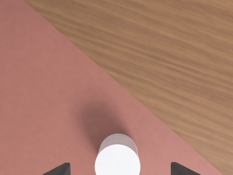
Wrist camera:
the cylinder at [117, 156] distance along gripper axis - 2.4 in
